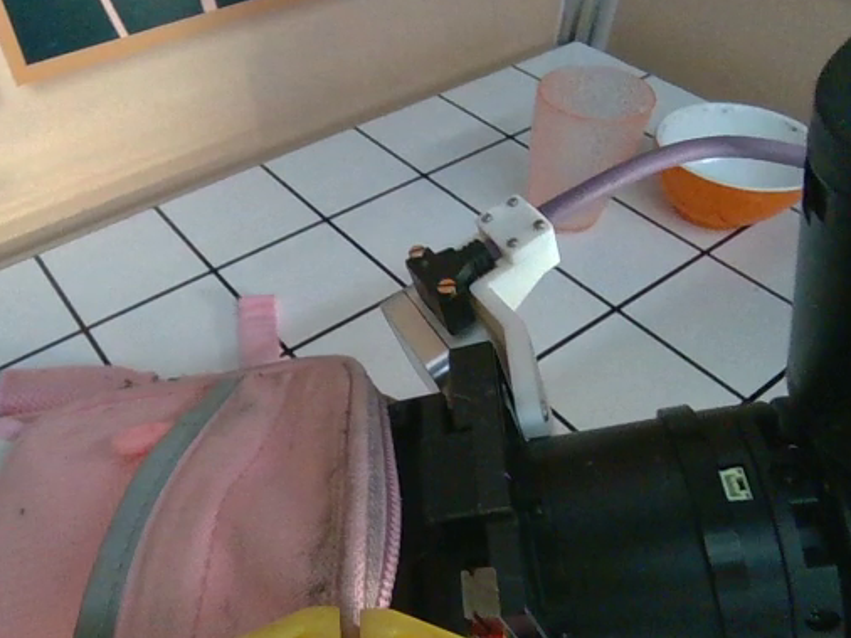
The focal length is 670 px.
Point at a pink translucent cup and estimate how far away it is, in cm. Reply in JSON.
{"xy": [592, 110], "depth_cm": 45.5}
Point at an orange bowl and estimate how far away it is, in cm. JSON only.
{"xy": [722, 194], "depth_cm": 45.5}
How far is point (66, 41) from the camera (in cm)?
45.8
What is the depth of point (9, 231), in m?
0.508
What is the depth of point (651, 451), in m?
0.147
